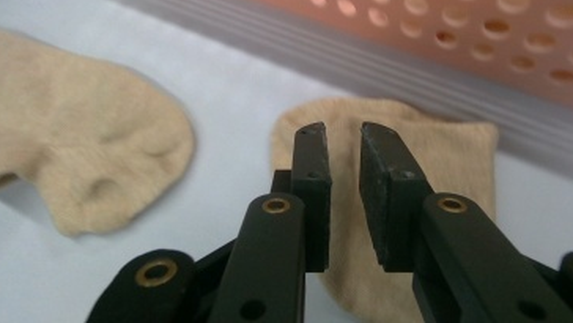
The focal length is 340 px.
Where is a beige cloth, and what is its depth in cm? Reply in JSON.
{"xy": [87, 134], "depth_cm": 16.7}
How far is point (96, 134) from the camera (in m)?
0.17
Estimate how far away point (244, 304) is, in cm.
4.8
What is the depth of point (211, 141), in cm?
16.5
